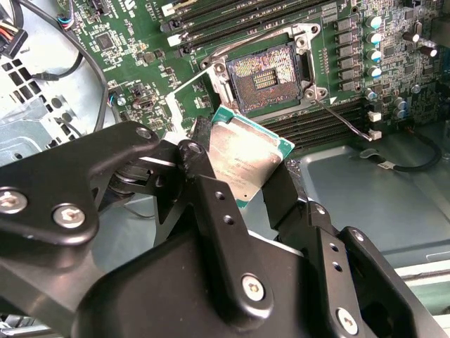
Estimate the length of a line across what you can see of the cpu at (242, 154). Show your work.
Actual size ≈ 3.9 cm
Edge pixels: (211, 129), (268, 176)
Size in pixels = √((268 - 211)² + (176 - 129)²) = 74 px
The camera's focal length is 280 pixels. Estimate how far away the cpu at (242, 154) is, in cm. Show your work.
Distance = focal length · actual size / size in pixels = 280 · 3.9 / 74 = 14.8 cm
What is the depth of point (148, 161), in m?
0.11
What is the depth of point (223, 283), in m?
0.06
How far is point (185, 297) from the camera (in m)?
0.06
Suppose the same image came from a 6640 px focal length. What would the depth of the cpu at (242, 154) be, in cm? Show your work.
Distance = focal length · actual size / size in pixels = 6640 · 3.9 / 74 = 349.9 cm
